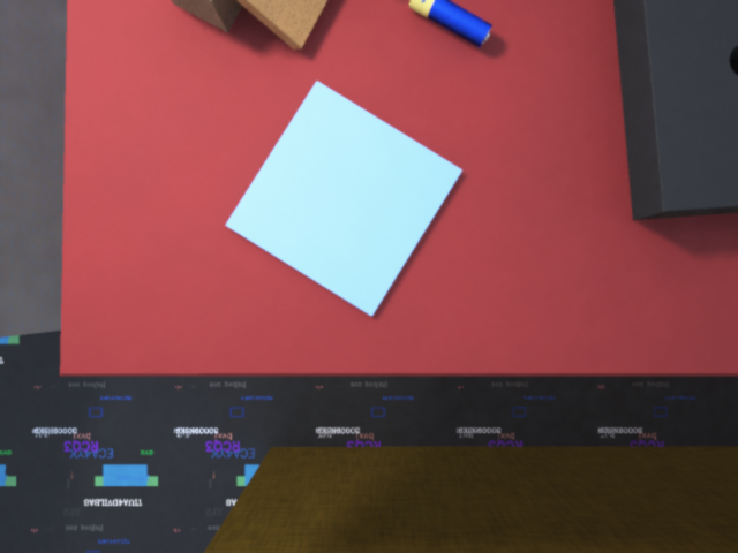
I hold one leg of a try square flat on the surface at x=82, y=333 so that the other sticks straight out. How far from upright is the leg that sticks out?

~0 degrees

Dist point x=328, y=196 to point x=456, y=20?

~12.8 centimeters

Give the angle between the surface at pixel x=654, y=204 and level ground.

~90 degrees

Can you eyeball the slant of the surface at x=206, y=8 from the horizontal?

~90 degrees

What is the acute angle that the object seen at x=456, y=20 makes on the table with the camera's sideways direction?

~30 degrees

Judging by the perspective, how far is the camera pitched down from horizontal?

~88 degrees

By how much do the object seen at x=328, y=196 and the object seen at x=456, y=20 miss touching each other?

~6.7 centimeters

